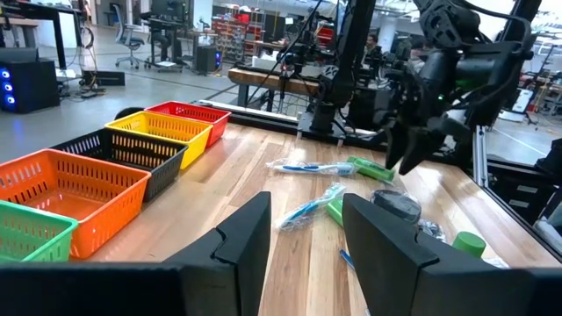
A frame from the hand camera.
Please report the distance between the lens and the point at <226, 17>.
12.5 feet
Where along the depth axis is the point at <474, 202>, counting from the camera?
1.8 feet
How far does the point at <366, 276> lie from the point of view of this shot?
0.3 feet
